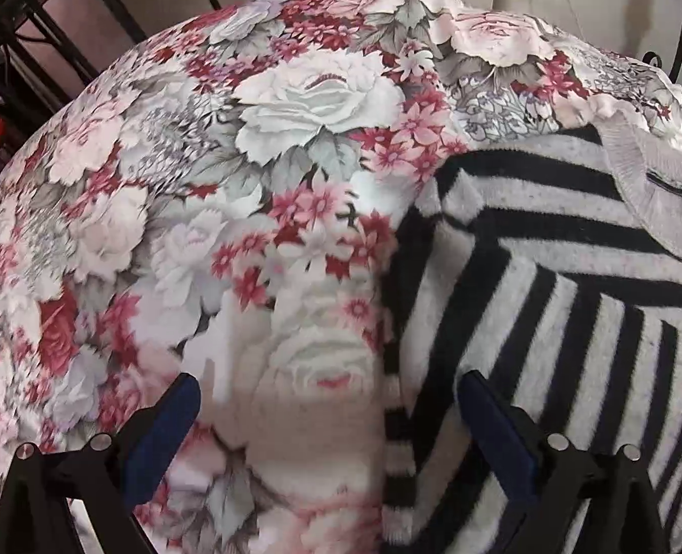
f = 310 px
In this image, the depth of the point at column 131, row 163 is roughly five inches.
The scene depth at the point at column 66, row 262 is five inches.
Seen from the camera, the point at column 283, row 154 lies at a depth of five inches.
By my estimate, the point at column 193, row 405 is four inches from the camera.
Seen from the camera, the point at column 150, row 182 lies at a depth of five inches.
